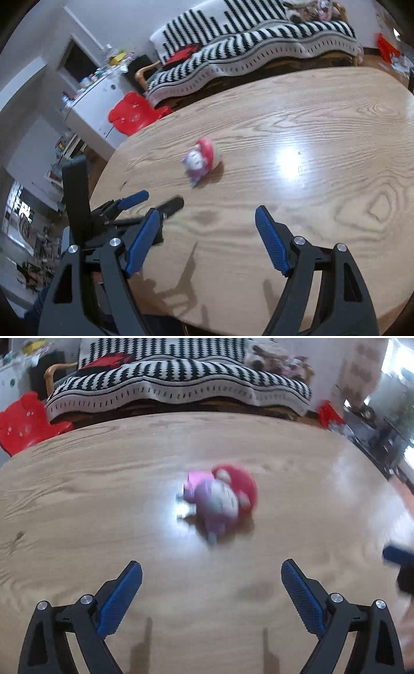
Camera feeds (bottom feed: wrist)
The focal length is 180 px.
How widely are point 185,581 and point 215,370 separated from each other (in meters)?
0.981

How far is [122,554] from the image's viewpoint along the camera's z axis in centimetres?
15.9

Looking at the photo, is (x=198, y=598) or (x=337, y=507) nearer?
(x=198, y=598)

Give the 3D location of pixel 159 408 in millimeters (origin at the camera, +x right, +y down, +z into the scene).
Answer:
(-243, -501, 808)

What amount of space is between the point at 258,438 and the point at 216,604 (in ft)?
0.985

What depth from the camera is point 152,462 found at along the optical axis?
9.68 inches

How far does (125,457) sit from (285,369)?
3.999ft

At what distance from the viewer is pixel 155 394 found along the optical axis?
2.436 ft

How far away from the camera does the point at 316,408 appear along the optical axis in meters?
1.671

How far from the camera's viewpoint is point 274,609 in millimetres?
139

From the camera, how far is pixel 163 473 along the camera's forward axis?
9.21 inches

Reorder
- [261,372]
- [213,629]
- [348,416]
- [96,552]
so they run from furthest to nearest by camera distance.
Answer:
1. [348,416]
2. [261,372]
3. [96,552]
4. [213,629]

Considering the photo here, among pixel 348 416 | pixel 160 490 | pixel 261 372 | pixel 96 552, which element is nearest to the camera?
pixel 96 552

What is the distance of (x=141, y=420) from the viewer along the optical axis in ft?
1.084

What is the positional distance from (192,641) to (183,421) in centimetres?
35.8

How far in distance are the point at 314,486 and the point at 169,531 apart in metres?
0.235

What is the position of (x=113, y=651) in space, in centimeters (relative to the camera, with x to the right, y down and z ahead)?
(-8.0, 12.2, 9.9)

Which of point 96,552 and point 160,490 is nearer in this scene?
point 96,552

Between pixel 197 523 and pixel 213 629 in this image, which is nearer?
pixel 213 629

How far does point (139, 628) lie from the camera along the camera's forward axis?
118 mm

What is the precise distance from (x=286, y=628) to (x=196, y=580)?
99 millimetres

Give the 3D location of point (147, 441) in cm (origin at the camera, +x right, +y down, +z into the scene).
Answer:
(-10.1, -10.9, 28.0)

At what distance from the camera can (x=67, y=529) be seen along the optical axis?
164 mm
